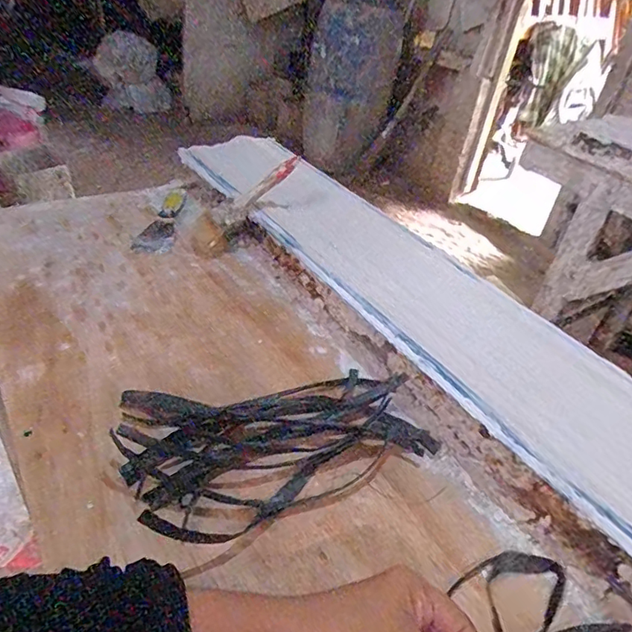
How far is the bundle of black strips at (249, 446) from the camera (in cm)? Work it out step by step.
Opposite edges: (120, 473), (440, 444)
True size across the view ~ 30.8 cm
Size in pixels = sqrt((440 - 120)**2 + (473 - 444)**2) = 321 px
Focal length ~ 510 px
Depth = focal length * true size / size in pixels = 510 * 30.8 / 321 = 48.9 cm
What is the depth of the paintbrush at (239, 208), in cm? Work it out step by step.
Opposite edges: (293, 155), (206, 256)
True size across the view ~ 20.5 cm
Size in pixels = sqrt((293 - 206)**2 + (256 - 155)**2) = 133 px
Depth = focal length * true size / size in pixels = 510 * 20.5 / 133 = 78.6 cm
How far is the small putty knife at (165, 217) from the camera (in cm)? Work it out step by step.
Opposite edges: (183, 187), (137, 251)
True size across the view ~ 12.9 cm
Size in pixels = sqrt((183 - 137)**2 + (251 - 187)**2) = 79 px
Depth = focal length * true size / size in pixels = 510 * 12.9 / 79 = 83.3 cm
